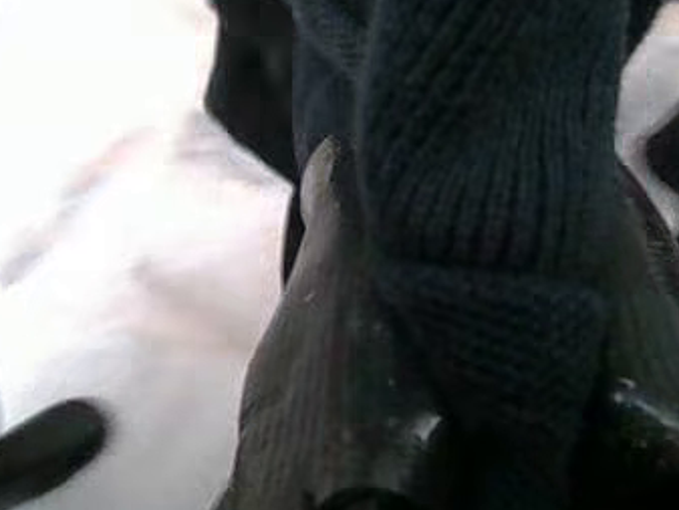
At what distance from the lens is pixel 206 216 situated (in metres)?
0.92

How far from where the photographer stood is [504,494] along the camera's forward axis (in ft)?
0.21

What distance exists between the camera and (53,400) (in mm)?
810

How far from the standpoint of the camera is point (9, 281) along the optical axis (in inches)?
34.20

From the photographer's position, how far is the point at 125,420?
2.631 ft

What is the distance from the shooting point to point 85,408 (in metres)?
0.78

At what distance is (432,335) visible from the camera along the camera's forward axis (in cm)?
6.2

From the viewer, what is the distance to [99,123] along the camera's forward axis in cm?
96.9
